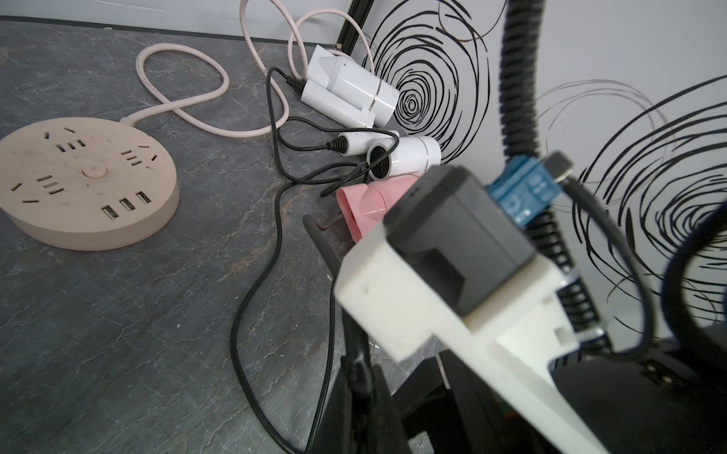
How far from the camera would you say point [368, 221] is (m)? about 0.313 m
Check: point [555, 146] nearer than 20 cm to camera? no
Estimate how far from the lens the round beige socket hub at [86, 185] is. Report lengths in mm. about 198 mm
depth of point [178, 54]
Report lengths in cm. about 34.0 cm
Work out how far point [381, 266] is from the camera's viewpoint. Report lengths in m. about 0.061 m
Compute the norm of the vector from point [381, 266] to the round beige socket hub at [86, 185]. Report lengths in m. about 0.261 m
